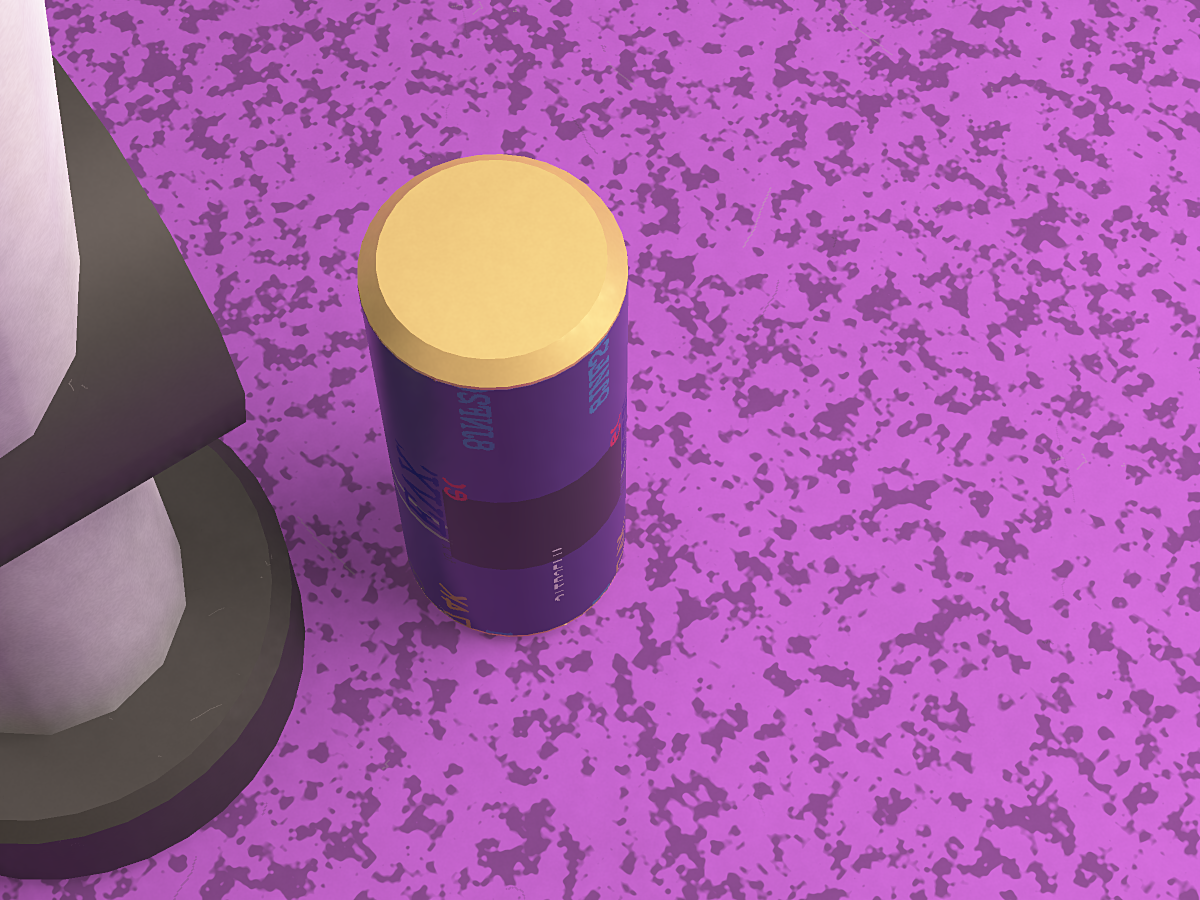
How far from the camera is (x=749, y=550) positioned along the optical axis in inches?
23.09

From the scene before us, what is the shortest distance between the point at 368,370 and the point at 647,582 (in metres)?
0.091

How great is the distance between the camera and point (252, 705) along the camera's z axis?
535 mm

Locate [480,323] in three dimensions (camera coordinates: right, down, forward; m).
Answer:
(-0.023, -0.024, 0.461)

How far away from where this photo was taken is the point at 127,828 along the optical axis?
52.8cm

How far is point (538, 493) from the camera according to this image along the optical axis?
0.504 meters

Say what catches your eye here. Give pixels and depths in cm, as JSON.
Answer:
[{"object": "can", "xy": [502, 386], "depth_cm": 46.0}]

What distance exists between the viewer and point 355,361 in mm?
610

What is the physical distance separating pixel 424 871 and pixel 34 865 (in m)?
0.087

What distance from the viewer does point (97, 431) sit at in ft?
1.378

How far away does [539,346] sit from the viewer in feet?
1.506

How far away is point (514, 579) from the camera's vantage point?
1.777 ft

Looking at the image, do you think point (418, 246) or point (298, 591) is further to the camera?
point (298, 591)

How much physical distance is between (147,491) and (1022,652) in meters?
0.211

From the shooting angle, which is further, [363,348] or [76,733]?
[363,348]

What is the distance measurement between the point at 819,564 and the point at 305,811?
0.136 metres

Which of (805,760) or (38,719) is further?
(805,760)

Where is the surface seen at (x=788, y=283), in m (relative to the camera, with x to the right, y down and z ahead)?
(0.048, -0.043, 0.620)
